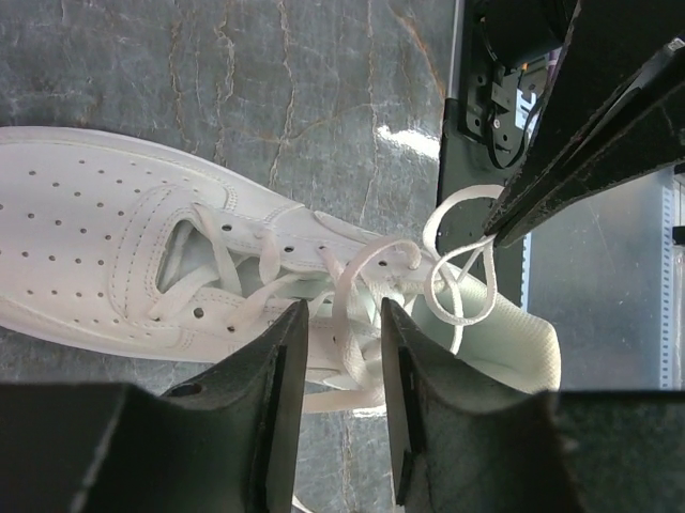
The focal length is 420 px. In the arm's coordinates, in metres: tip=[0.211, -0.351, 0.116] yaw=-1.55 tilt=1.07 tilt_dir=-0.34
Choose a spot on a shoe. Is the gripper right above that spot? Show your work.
Shoe: at (143, 251)
Going straight down, the gripper lands at: (333, 309)
Error right in the image ≈ -0.062 m
Error up in the image ≈ 0.020 m
Image right, in the arm's axes = (cos(yaw), sin(yaw)) = (cos(-1.55), sin(-1.55)) = (0.021, -1.000)
Image up, in the arm's axes = (-sin(yaw), cos(yaw)) = (1.000, 0.021)
Move = error right * image right + error up * image up = -0.062 * (0.021, -1.000) + 0.020 * (1.000, 0.021) = (0.019, 0.062) m
Target = tip + move = (0.211, -0.351) + (0.019, 0.062) = (0.230, -0.289) m
Length of the move = sqrt(0.019^2 + 0.062^2) = 0.065 m
Lined up (within 0.02 m)? 0.065 >= 0.02, so no
